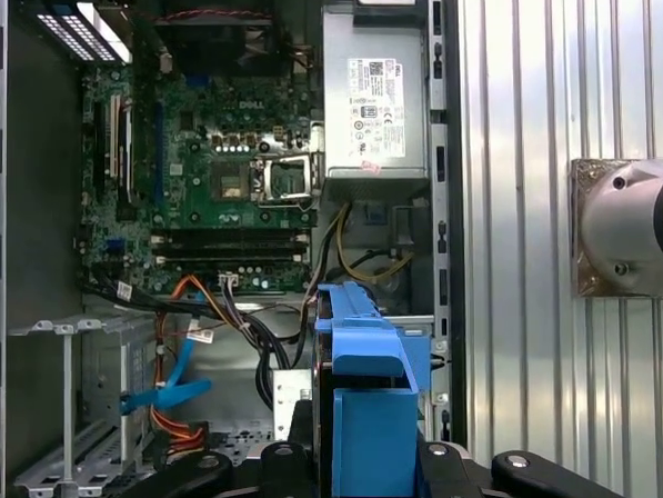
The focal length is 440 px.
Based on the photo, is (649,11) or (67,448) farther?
(649,11)

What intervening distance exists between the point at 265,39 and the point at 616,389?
53.2 centimetres

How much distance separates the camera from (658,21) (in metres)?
0.53

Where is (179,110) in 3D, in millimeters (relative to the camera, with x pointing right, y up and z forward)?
(-164, 149, 472)

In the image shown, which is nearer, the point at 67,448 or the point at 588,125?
the point at 67,448

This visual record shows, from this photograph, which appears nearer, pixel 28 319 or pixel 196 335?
pixel 28 319

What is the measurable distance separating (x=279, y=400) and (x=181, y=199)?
25.1 centimetres

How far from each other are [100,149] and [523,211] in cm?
47.4

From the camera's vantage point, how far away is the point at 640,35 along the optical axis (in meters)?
0.53

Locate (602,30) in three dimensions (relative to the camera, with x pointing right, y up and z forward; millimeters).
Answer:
(322, 260, 526)

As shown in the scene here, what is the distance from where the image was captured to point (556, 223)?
51.3 cm

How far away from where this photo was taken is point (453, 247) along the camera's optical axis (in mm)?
328

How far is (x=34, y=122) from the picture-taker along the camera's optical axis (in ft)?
1.23

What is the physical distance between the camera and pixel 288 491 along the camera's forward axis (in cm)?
9.2

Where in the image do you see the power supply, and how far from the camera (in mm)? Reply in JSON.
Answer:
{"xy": [377, 48], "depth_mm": 342}

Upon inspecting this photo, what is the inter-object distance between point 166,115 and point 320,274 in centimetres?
23.9

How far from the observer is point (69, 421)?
0.32 m

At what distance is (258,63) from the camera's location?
407mm
